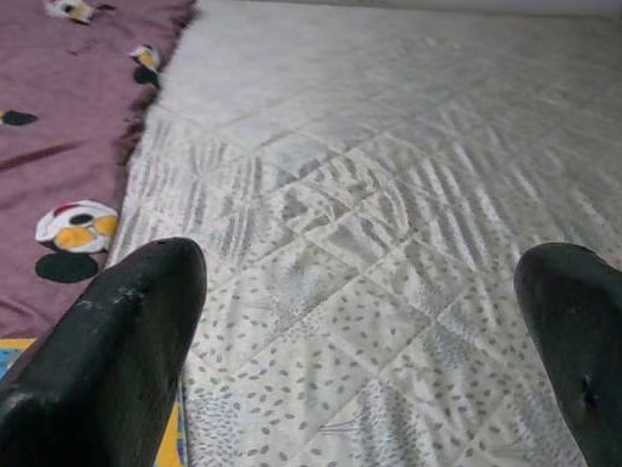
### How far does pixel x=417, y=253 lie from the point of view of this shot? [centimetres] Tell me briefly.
Close to 59.1 cm.

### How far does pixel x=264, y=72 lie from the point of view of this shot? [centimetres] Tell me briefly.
Close to 98.2 cm.

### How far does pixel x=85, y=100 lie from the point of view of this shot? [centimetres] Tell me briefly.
Close to 80.7 cm.

